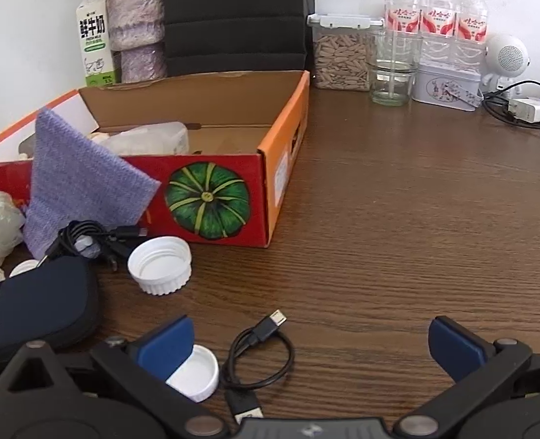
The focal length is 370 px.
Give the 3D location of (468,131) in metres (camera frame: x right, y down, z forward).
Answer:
(0.256, -0.119, 0.417)

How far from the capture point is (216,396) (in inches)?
6.35

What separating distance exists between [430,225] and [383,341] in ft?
0.383

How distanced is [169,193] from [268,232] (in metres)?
0.070

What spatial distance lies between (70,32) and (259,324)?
897 mm

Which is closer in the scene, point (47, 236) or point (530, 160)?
point (47, 236)

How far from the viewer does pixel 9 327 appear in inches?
6.43

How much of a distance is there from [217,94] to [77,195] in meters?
0.234

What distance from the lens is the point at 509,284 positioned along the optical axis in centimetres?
20.0

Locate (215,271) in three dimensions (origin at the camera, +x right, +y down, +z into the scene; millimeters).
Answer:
(-35, 33, 234)

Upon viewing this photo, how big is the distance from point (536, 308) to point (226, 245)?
8.44 inches

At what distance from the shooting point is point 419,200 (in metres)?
0.287

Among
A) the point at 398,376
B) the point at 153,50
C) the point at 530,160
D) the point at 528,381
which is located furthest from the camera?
the point at 153,50

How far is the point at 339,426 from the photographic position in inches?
2.12

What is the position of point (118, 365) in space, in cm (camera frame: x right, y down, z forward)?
(-3.7, 3.4, 7.6)

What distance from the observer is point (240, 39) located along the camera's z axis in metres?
0.554

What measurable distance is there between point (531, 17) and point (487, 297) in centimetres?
61.1

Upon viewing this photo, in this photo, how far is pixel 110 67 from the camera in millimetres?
660

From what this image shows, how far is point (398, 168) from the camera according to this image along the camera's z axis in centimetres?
33.5

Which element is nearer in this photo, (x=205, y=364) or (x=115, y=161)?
(x=205, y=364)

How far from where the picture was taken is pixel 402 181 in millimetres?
314

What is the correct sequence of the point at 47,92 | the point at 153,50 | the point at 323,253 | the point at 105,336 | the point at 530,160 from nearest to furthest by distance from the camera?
the point at 105,336, the point at 323,253, the point at 530,160, the point at 153,50, the point at 47,92
